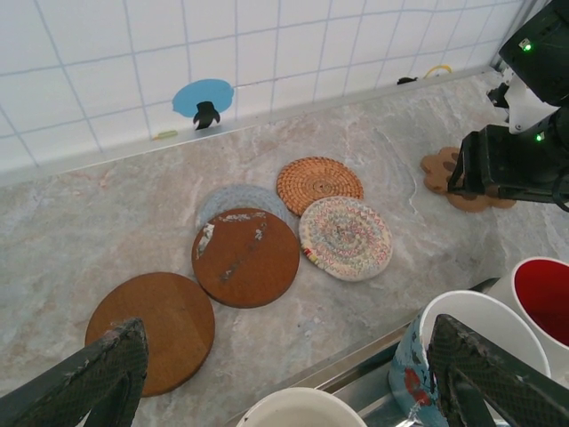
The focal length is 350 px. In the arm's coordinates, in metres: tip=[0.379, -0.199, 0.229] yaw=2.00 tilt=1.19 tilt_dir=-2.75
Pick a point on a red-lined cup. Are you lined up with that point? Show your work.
Red-lined cup: pixel (534, 289)
Spot straight below the gripper: (266, 422)
Offset right in the picture ≈ 0.240 m
Offset up in the picture ≈ 0.113 m
Picture right, in the arm's axes = (cos(yaw), sin(yaw)) = (cos(2.00), sin(2.00)) = (-0.416, 0.909)
Picture up, in the arm's axes = (-sin(yaw), cos(yaw)) = (-0.909, -0.416)
Move = offset right * picture right + offset up * picture up = 0.240 * (-0.416, 0.909) + 0.113 * (-0.909, -0.416) = (-0.203, 0.171) m
Goal = tip + move = (0.379, -0.199) + (-0.203, 0.171) = (0.176, -0.028) m
Distance to move = sqrt((-0.203)^2 + 0.171^2) = 0.265 m
Lined up (within 0.02 m)? 0.265 >= 0.02, so no
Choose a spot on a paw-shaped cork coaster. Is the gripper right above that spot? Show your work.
Paw-shaped cork coaster: pixel (439, 166)
Spot straight below the gripper: (266, 422)
Offset right in the picture ≈ 0.231 m
Offset up in the picture ≈ 0.321 m
Picture right, in the arm's axes = (cos(yaw), sin(yaw)) = (cos(2.00), sin(2.00)) = (-0.416, 0.909)
Picture up, in the arm's axes = (-sin(yaw), cos(yaw)) = (-0.909, -0.416)
Move = offset right * picture right + offset up * picture up = 0.231 * (-0.416, 0.909) + 0.321 * (-0.909, -0.416) = (-0.388, 0.076) m
Goal = tip + move = (0.379, -0.199) + (-0.388, 0.076) = (-0.009, -0.123) m
Distance to move = sqrt((-0.388)^2 + 0.076^2) = 0.395 m
Lined up (within 0.02 m)? 0.395 >= 0.02, so no
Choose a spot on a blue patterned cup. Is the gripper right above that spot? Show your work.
Blue patterned cup: pixel (483, 313)
Spot straight below the gripper: (266, 422)
Offset right in the picture ≈ 0.152 m
Offset up in the picture ≈ 0.069 m
Picture right, in the arm's axes = (cos(yaw), sin(yaw)) = (cos(2.00), sin(2.00)) = (-0.416, 0.909)
Picture up, in the arm's axes = (-sin(yaw), cos(yaw)) = (-0.909, -0.416)
Move = offset right * picture right + offset up * picture up = 0.152 * (-0.416, 0.909) + 0.069 * (-0.909, -0.416) = (-0.126, 0.109) m
Goal = tip + move = (0.379, -0.199) + (-0.126, 0.109) = (0.253, -0.090) m
Distance to move = sqrt((-0.126)^2 + 0.109^2) = 0.167 m
Lined up (within 0.02 m)? 0.167 >= 0.02, so no
